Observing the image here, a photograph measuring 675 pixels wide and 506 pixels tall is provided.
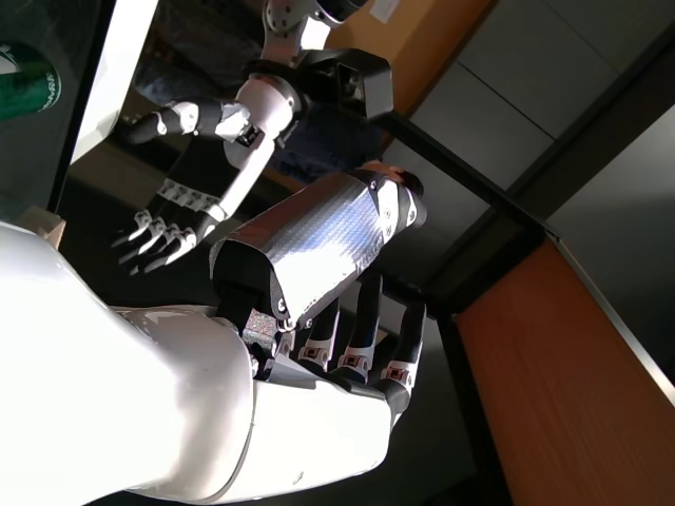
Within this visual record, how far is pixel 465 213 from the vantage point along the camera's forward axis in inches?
97.10

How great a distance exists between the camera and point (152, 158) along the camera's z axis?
71.7 cm

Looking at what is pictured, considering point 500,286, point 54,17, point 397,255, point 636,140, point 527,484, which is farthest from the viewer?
point 397,255

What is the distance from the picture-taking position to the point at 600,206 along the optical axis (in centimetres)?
208.2

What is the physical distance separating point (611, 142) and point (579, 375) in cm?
188.6

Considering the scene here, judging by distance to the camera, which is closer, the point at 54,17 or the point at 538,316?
the point at 54,17

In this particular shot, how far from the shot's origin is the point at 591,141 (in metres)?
2.142

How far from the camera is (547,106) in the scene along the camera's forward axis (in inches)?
86.54

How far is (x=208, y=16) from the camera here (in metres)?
1.467

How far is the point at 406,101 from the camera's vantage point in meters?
2.373

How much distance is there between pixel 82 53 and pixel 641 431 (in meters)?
0.764

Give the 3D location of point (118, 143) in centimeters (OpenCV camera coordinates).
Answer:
(-38.2, -19.3, 71.0)

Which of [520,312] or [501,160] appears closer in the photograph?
[520,312]

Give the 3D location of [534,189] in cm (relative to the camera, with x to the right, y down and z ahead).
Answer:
(109.5, -37.6, 233.6)

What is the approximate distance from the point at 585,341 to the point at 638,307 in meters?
2.337

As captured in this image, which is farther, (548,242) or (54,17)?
(548,242)

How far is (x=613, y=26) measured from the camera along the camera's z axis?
200.9cm

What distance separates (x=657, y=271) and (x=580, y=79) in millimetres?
1145

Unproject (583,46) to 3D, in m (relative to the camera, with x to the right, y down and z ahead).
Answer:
(1.217, -1.046, 2.055)

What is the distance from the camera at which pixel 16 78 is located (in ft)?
0.885

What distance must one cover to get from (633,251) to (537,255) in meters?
1.878

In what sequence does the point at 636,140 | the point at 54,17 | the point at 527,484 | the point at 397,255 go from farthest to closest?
the point at 397,255
the point at 636,140
the point at 527,484
the point at 54,17

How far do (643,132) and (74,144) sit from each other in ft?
7.320
